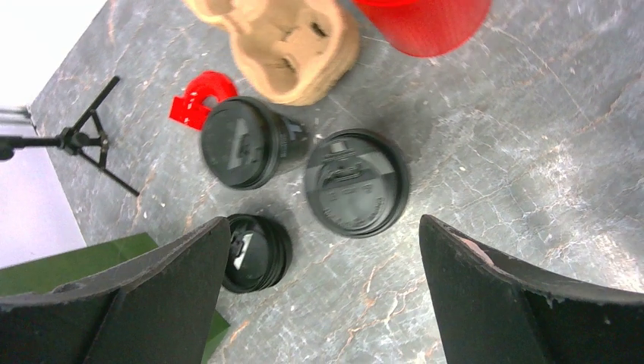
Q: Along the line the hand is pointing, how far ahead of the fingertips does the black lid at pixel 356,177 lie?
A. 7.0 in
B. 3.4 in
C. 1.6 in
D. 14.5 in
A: B
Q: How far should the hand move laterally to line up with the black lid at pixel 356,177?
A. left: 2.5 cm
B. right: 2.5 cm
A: B
